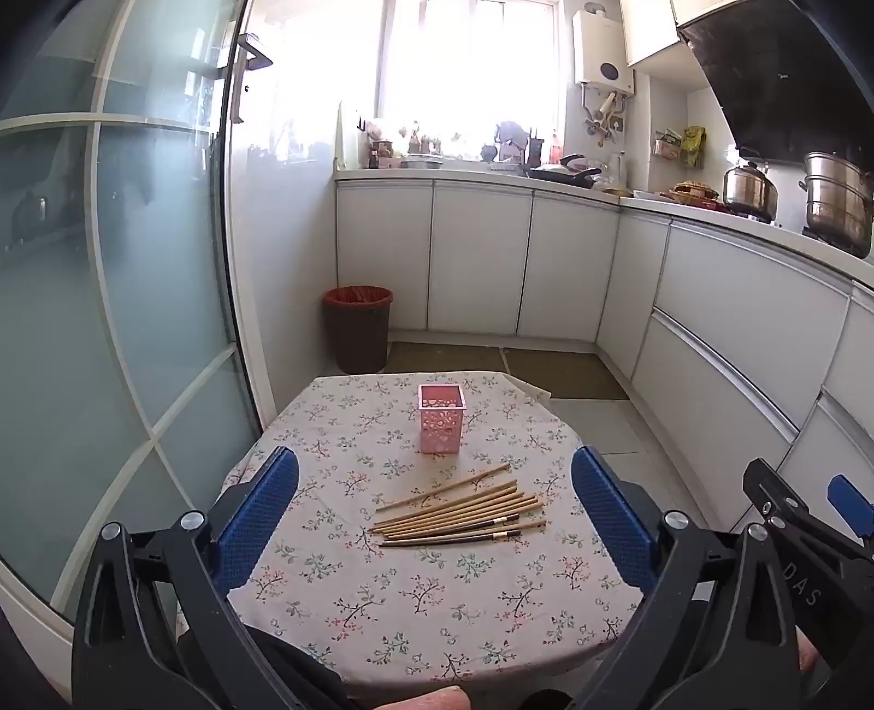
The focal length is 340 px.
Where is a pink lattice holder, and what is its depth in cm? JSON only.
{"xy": [441, 435], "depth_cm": 56.6}
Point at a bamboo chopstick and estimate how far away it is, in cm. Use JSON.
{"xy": [450, 486], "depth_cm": 51.1}
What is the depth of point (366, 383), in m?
0.764
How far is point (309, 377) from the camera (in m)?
1.178
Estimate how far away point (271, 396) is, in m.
0.655
